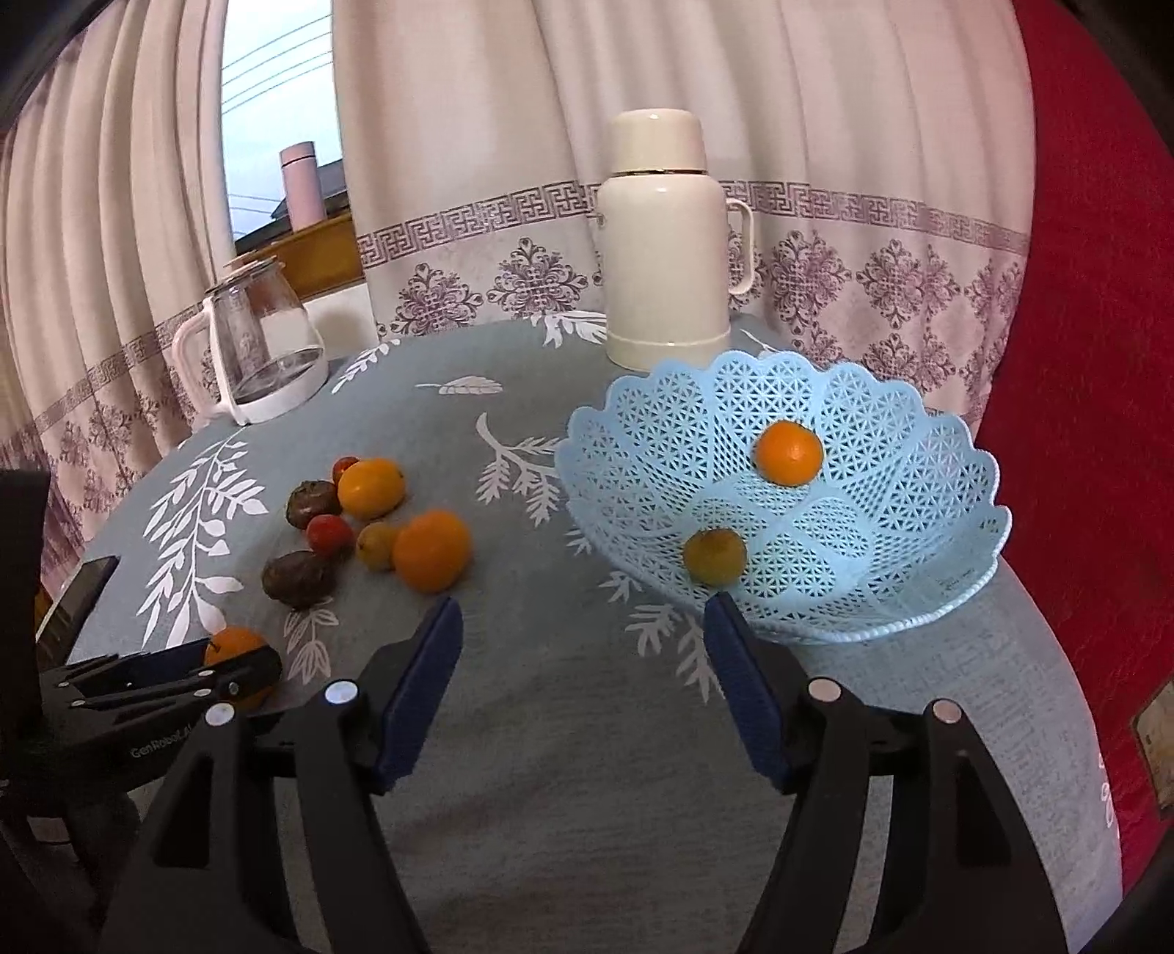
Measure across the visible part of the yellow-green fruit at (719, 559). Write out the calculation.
True span ≈ 2.7 cm
Edge pixels: (684, 563), (746, 556)
Apparent span = sqrt((746 - 684)^2 + (563 - 556)^2) = 62 px
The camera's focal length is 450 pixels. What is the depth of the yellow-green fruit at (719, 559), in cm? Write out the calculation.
Distance from the camera = focal length * true span / apparent span = 450 * 2.7 / 62 = 19.6 cm
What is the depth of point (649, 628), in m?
0.182
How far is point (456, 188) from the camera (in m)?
0.514
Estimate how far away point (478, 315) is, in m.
0.631
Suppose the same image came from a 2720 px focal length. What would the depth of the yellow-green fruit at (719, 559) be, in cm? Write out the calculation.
Distance from the camera = focal length * true span / apparent span = 2720 * 2.7 / 62 = 118.5 cm
